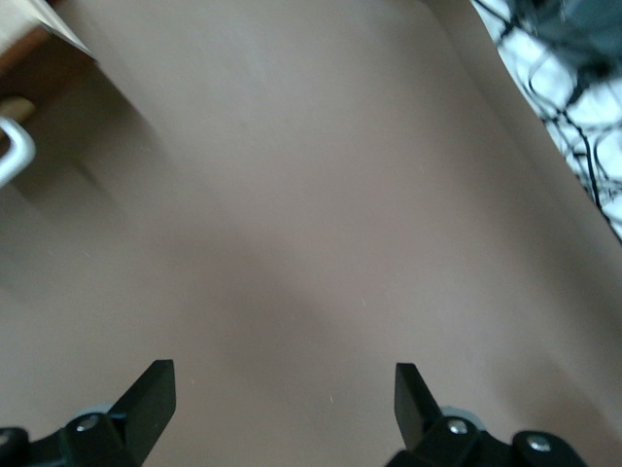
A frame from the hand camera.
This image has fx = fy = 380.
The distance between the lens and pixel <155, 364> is 0.144 meters.
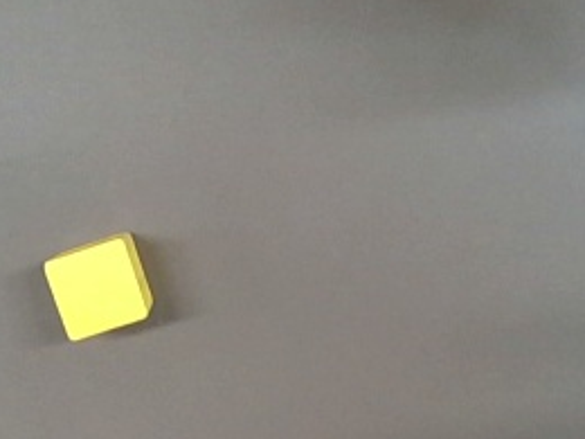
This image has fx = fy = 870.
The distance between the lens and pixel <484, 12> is 0.553 meters.
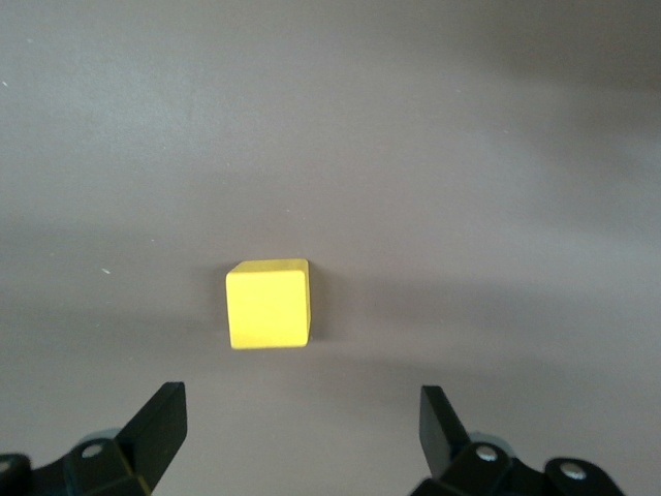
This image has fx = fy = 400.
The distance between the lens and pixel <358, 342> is 0.303 meters.
